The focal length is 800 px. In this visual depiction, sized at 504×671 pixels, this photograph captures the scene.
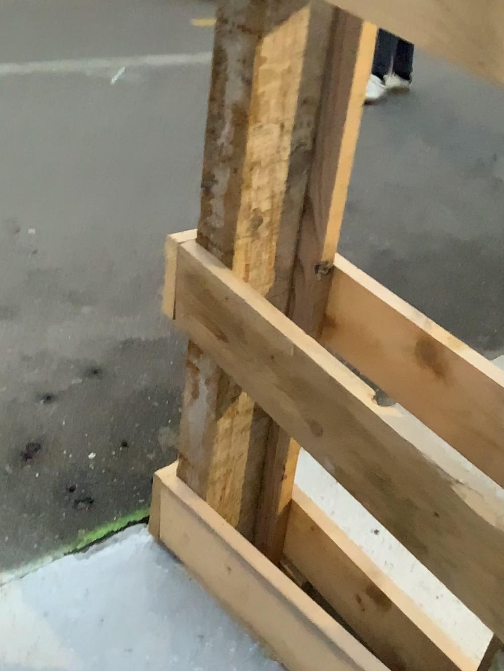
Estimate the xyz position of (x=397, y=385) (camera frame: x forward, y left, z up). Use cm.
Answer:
(111, -20, -7)

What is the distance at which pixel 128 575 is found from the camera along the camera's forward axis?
1.34 m

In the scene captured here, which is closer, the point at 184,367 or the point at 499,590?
the point at 499,590

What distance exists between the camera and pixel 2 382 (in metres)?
1.79

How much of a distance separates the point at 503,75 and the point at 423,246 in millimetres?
2079

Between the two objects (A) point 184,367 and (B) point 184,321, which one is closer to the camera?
(B) point 184,321

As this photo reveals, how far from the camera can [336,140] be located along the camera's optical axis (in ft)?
3.31

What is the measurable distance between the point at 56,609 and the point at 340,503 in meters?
0.53

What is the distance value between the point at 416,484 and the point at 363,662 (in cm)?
32

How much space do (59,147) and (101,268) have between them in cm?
119

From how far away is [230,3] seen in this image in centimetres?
91

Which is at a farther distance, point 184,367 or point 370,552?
point 370,552

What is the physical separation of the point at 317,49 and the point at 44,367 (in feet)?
3.75

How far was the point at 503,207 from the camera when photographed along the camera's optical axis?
10.2 ft

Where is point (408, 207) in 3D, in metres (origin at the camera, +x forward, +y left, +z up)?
(3.00, -0.59, 0.48)

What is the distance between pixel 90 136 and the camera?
137 inches

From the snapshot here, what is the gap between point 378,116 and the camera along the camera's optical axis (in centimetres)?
397

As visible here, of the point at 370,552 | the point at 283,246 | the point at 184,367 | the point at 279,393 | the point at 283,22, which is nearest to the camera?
the point at 283,22

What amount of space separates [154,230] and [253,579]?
167 cm

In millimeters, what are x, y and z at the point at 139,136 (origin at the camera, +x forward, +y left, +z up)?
(3516, 501, 888)

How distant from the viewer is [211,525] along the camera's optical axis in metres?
1.25

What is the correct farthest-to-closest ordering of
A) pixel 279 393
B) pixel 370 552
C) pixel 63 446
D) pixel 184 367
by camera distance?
1. pixel 63 446
2. pixel 370 552
3. pixel 184 367
4. pixel 279 393

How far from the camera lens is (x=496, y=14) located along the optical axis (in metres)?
0.64
